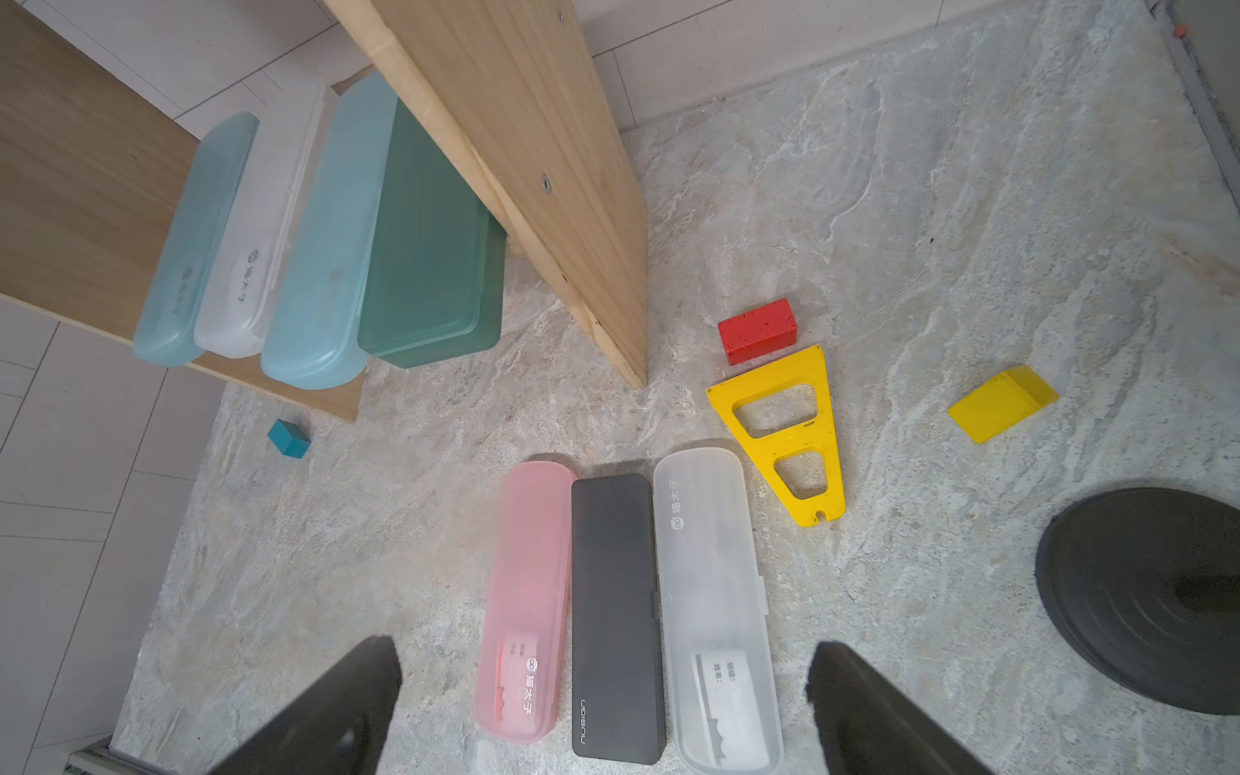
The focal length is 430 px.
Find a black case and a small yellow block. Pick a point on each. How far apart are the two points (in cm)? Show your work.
Black case: at (617, 650), depth ≈ 34.0 cm
Small yellow block: at (1018, 391), depth ≈ 28.5 cm
Gap in the image plane ≈ 32.0 cm
Depth gap = 34.0 − 28.5 = 5.5 cm
Distance = √(gap in the image plane² + depth gap²) = √(32.0² + 5.5²) = 32.5 cm
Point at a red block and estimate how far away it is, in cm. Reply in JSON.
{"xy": [755, 332], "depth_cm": 36.5}
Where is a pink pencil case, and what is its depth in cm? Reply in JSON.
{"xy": [527, 593], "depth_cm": 39.3}
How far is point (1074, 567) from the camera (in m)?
0.262
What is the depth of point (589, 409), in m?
0.438
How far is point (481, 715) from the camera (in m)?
0.377
